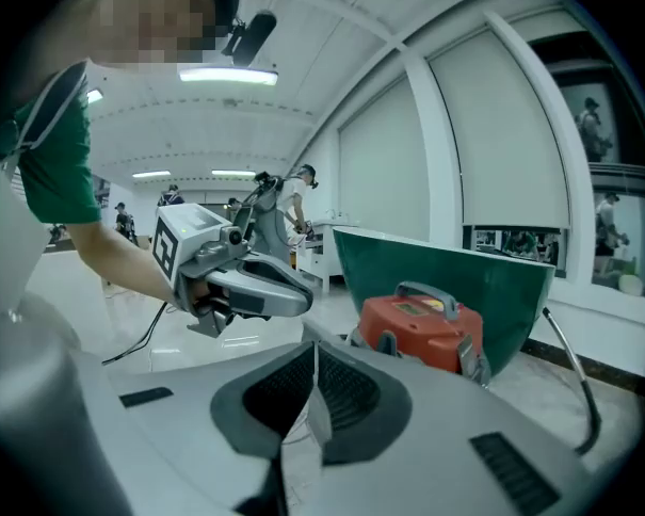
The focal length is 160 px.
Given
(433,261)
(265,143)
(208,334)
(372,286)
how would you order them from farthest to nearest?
(265,143) → (372,286) → (433,261) → (208,334)

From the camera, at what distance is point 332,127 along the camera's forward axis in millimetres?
2312

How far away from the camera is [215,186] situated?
441.3 centimetres

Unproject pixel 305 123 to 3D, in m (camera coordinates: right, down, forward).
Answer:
(-0.276, -2.318, 2.304)

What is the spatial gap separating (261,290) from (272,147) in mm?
4343

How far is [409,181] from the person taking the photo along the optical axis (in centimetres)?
137.8

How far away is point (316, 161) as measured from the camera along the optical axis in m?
2.840

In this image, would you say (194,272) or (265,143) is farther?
(265,143)

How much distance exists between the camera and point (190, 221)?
152 millimetres

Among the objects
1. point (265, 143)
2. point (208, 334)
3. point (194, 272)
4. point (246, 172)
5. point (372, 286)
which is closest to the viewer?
point (194, 272)

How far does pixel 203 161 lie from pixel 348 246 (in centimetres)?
482.5

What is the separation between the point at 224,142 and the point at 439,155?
401.3cm

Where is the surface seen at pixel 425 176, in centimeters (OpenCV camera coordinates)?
(92.0, -73.0, 121.8)

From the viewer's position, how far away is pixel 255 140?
2.963 m

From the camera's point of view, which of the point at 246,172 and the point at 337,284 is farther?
the point at 246,172

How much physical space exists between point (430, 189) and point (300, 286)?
137.4 centimetres

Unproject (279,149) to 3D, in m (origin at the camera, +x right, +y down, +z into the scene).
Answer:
(-1.030, -2.674, 3.482)

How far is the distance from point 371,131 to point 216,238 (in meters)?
2.367

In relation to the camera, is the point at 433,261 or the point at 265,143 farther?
the point at 265,143

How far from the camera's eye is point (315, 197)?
2957mm

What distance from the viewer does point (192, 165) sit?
11.100ft

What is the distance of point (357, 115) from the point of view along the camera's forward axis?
191.9 centimetres

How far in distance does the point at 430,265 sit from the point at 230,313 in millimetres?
618
